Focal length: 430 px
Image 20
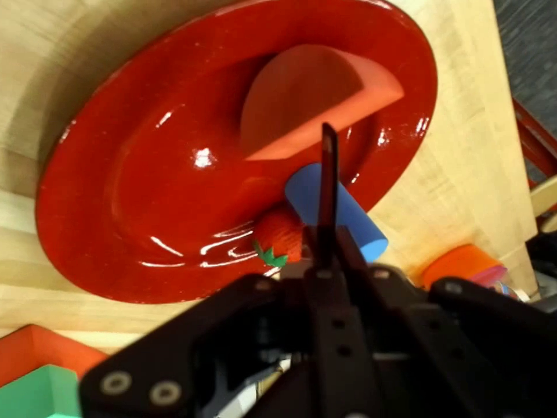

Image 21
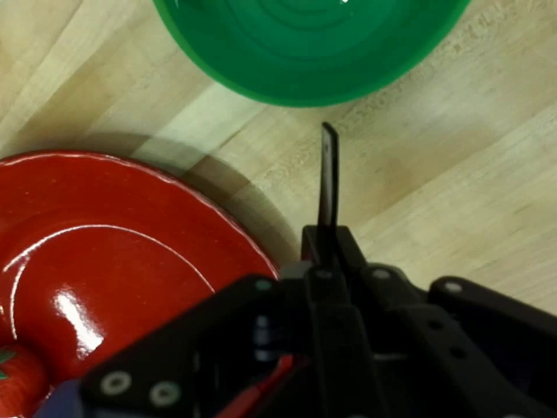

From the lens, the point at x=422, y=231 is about 0.229m away.
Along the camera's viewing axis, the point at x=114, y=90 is 0.228m out.
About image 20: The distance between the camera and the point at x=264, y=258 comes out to 0.338m.
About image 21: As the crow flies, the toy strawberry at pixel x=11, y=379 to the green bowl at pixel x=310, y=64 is 0.260m.
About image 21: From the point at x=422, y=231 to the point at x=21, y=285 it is 0.247m.
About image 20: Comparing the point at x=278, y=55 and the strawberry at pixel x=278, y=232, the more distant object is the strawberry at pixel x=278, y=232.
